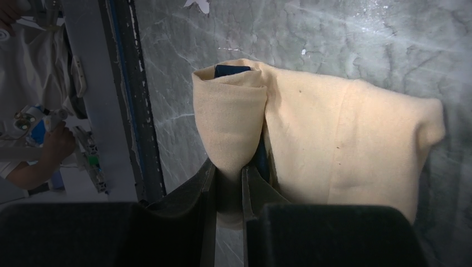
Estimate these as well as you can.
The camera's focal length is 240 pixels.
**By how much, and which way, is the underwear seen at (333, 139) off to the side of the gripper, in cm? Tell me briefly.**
Probably 4.1 centimetres to the right.

